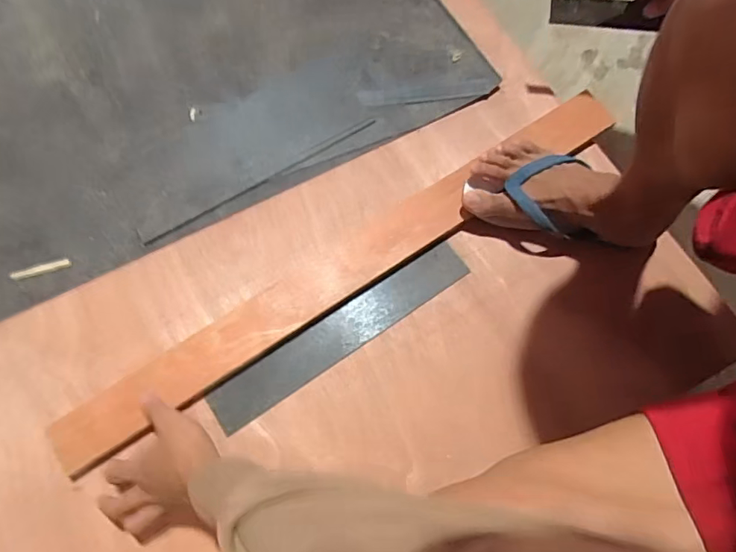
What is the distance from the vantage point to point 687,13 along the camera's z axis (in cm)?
27.7

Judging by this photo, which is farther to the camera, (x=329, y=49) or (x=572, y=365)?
(x=329, y=49)

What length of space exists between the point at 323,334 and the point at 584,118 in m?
0.470

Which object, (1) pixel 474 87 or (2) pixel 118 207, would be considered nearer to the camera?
(2) pixel 118 207

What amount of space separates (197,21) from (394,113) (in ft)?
1.134

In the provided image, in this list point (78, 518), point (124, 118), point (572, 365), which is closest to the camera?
point (78, 518)

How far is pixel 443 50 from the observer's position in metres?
0.741

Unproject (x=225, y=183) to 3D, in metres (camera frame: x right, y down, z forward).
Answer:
(-0.194, -0.126, 0.649)

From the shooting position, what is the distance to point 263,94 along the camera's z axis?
0.704 metres

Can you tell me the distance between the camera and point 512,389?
23.03 inches

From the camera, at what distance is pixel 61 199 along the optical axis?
627 millimetres

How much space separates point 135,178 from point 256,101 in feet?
0.672

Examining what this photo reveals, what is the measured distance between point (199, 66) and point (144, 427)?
1.630 ft

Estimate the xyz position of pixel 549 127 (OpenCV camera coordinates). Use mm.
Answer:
(249, -205, 692)

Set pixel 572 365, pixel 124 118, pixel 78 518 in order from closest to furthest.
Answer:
pixel 78 518 < pixel 572 365 < pixel 124 118

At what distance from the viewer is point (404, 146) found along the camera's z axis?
27.45 inches

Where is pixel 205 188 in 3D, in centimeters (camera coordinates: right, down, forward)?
(-22.0, -11.8, 64.1)

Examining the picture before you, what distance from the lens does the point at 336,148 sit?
679mm

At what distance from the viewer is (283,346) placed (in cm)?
58.4

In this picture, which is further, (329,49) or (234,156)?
(329,49)

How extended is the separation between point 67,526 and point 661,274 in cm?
76.6

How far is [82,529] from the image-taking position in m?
0.502

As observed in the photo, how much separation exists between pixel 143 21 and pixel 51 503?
2.162ft
